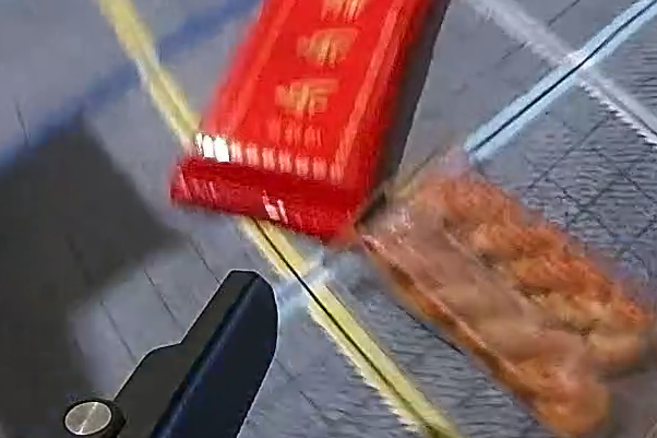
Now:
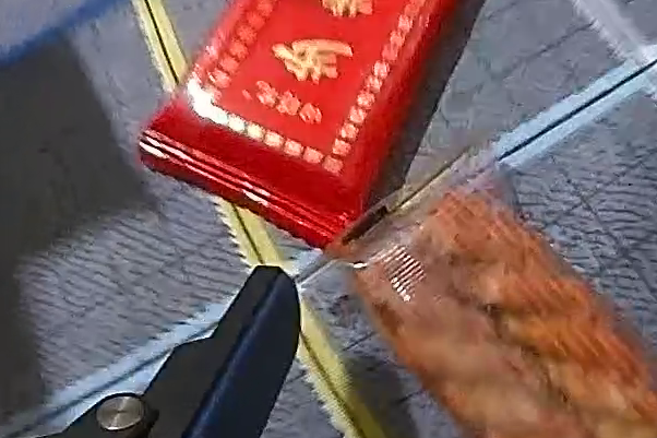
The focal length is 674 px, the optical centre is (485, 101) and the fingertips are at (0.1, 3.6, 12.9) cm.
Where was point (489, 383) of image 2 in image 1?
[492, 314]
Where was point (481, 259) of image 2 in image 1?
[468, 219]
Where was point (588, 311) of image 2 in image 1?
[561, 246]
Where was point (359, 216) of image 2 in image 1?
[364, 205]
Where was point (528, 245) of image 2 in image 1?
[504, 202]
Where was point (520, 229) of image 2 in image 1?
[495, 192]
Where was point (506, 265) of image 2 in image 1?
[490, 221]
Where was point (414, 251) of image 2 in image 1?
[413, 219]
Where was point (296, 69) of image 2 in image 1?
[293, 108]
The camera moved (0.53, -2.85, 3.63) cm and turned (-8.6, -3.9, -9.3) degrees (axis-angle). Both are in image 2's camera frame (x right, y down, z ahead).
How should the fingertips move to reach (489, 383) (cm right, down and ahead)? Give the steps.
Match in image 1: (492, 314)
Lens distortion: large, but it mostly cancels out here
Corrected for the turn = (492, 314) rotated by (8.6, 3.9, 9.3) degrees = (511, 210)
Shift in y = 210 - 383 = -173 px
Pixels from centre = 210 - 101 = 109 px
Depth = (focal length * move down - pixels from centre * move ahead) / shift = (674 * (-2.85) - 109 * 3.63) / (-173) = (-1920.9 - 395.67) / (-173) = -2316.57 / (-173) = 13.4 cm
Right of the camera ≈ 0.1 cm
Down from the camera ≈ 6.0 cm
From the fingertips = (right, down, depth) - fingertips = (0.1, 6.0, 13.4) - (0.1, 3.6, 12.9) = (0.0, 2.4, 0.5) cm
Would the fingertips close on that exact spot? no
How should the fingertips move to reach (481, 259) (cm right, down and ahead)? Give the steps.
Match in image 1: (468, 219)
Lens distortion: small
Corrected for the turn = (468, 219) rotated by (8.6, 3.9, 9.3) degrees = (503, 117)
Shift in y = 117 - 259 = -142 px
Pixels from centre = 117 - 101 = 16 px
Depth = (focal length * move down - pixels from centre * move ahead) / shift = (674 * (-2.85) - 16 * 3.63) / (-142) = (-1920.9 - 58.08) / (-142) = -1978.98 / (-142) = 13.9 cm
Right of the camera = (x - centre x) * depth / focal length = (481 - 485) * 13.9 / 674 = -0.1 cm
Down from the camera = (y - centre y) * depth / focal length = (259 - 101) * 13.9 / 674 = 3.3 cm
From the fingertips = (right, down, depth) - fingertips = (-0.1, 3.3, 13.9) - (0.1, 3.6, 12.9) = (-0.2, -0.3, 1.0) cm
Would the fingertips close on that exact spot? maybe
